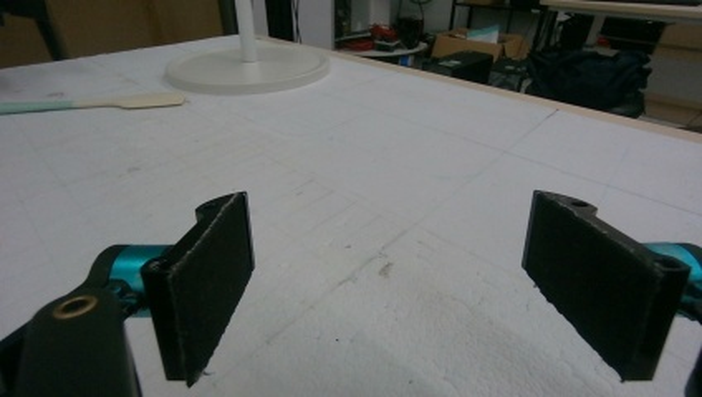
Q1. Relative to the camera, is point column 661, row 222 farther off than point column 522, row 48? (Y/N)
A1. N.

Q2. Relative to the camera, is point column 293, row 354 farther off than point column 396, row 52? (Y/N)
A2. N.

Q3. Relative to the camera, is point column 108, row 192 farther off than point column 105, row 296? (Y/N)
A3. Y.

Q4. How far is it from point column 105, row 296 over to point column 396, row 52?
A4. 118 in.

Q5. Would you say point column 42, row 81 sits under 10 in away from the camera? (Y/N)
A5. N.

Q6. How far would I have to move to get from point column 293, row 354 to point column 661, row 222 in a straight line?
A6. 9 in.

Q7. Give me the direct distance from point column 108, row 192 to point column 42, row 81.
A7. 13 in.

